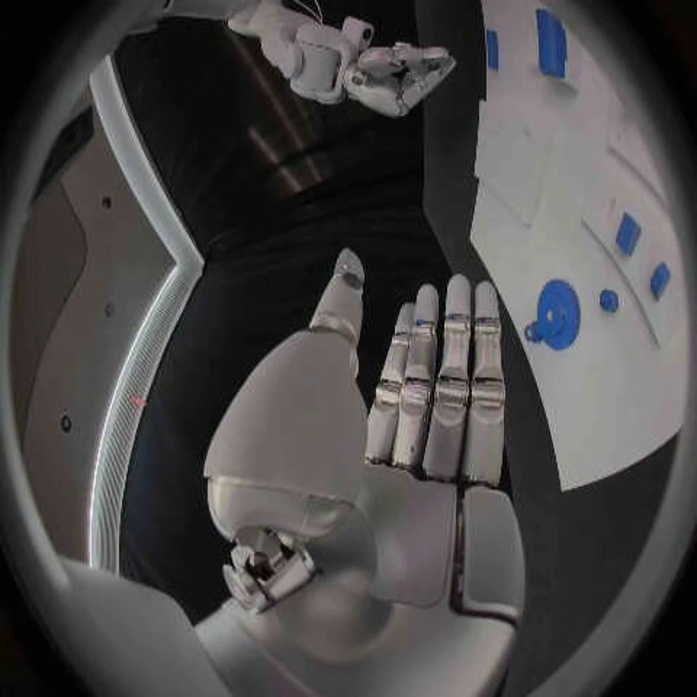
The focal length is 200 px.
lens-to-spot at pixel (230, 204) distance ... 43.9in.
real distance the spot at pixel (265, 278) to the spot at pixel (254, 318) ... 9.4in.
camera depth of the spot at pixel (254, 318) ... 39.7in.
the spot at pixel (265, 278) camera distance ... 43.9in.
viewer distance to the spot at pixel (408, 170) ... 33.9in.
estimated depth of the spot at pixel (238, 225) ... 48.6in.
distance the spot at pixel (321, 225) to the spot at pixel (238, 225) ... 26.5in.
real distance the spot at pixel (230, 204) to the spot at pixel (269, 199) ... 13.4in.
